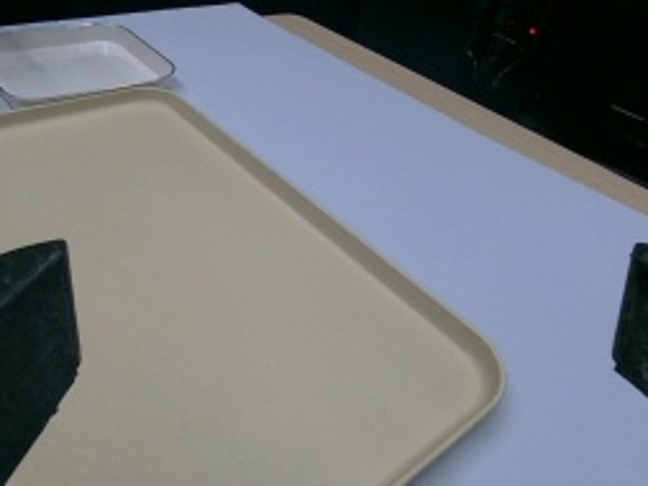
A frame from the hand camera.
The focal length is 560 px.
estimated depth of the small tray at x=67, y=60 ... 52.0 centimeters
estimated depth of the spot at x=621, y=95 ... 172.3 centimeters
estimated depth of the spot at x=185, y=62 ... 55.8 centimeters
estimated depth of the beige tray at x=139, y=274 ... 31.1 centimeters
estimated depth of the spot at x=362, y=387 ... 27.6 centimeters
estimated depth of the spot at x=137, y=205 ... 35.9 centimeters
